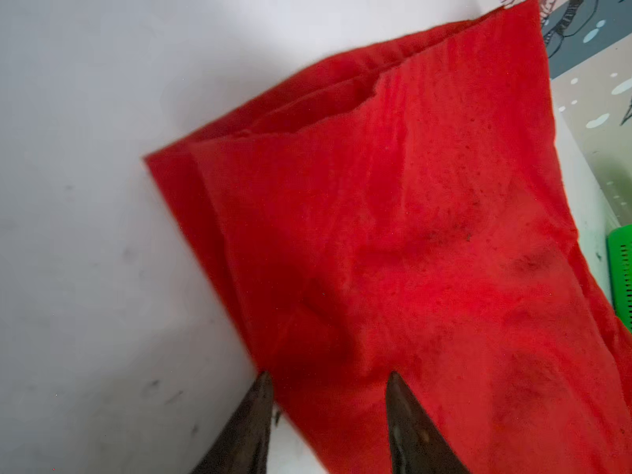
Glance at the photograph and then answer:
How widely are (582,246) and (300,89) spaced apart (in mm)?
431

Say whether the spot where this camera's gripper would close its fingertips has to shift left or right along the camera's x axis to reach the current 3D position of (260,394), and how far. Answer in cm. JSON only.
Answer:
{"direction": "left", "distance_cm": 2.0}

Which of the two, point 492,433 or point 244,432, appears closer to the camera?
point 244,432

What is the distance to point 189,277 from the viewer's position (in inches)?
3.60

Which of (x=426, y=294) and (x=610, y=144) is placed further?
(x=610, y=144)

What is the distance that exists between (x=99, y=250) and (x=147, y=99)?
48 mm

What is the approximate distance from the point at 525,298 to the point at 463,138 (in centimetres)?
11.2

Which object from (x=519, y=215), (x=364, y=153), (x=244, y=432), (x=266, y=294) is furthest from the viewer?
(x=519, y=215)

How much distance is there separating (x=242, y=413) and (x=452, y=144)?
0.17 meters

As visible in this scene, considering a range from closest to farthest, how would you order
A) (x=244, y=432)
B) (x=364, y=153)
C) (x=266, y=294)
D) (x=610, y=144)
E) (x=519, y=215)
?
(x=244, y=432) < (x=266, y=294) < (x=364, y=153) < (x=519, y=215) < (x=610, y=144)

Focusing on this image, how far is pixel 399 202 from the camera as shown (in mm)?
131

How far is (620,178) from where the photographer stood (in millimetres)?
470

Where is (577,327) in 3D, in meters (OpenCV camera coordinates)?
(0.207, 0.067, 0.203)

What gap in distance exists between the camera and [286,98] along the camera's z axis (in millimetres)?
116

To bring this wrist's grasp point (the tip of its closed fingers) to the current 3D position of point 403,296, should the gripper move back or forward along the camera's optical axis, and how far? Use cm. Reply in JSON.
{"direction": "forward", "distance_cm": 3.4}

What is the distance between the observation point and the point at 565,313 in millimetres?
200

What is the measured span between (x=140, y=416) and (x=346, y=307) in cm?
7.5

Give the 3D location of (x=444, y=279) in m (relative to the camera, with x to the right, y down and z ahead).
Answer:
(0.070, 0.021, 0.141)

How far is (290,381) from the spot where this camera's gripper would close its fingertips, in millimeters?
15

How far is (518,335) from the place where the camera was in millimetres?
168

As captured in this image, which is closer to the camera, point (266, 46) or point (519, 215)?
point (266, 46)

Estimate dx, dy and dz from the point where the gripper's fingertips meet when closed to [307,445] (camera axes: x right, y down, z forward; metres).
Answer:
(-0.006, 0.027, 0.011)

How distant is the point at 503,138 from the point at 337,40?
0.15 m

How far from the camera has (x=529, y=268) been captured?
0.19 m

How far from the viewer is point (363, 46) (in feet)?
0.47

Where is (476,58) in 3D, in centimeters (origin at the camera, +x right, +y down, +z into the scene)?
(11.9, -12.4, 18.9)

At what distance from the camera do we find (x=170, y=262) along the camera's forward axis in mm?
89
